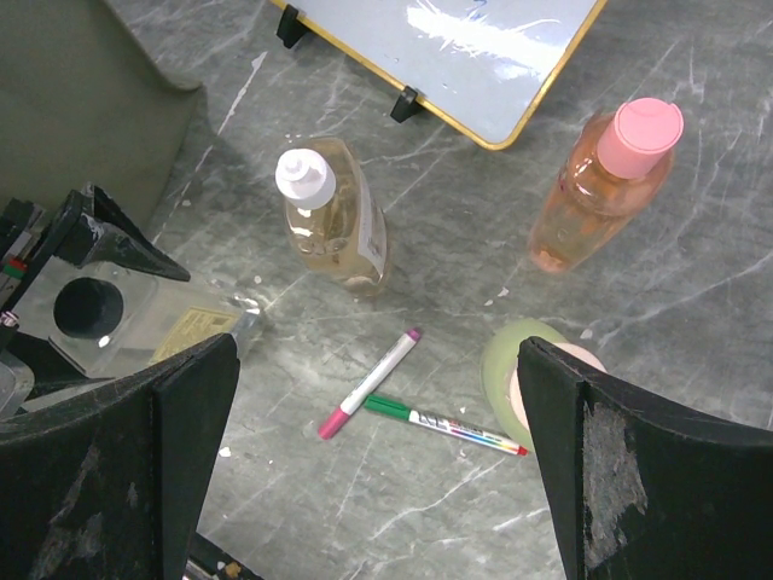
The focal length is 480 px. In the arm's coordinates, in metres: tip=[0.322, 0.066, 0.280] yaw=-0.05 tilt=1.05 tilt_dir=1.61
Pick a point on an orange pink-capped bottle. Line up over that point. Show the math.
Orange pink-capped bottle: pixel (619, 166)
Where the gripper would land: (438, 356)
Error right in the picture ~ 0.103 m
Error up in the picture ~ 0.090 m
Picture right, in the arm's axes = (cos(yaw), sin(yaw)) = (cos(-0.05), sin(-0.05)) = (0.999, -0.050)
Picture up, in the arm's axes = (-sin(yaw), cos(yaw)) = (0.050, 0.999)
Move = error right * picture right + error up * picture up = 0.103 * (0.999, -0.050) + 0.090 * (0.050, 0.999) = (0.107, 0.085) m
Goal = tip + move = (0.322, 0.066) + (0.107, 0.085) = (0.429, 0.151) m
Distance to move = sqrt(0.107**2 + 0.085**2) = 0.137 m
Already lined up (within 0.02 m)? 0.137 >= 0.02, so no
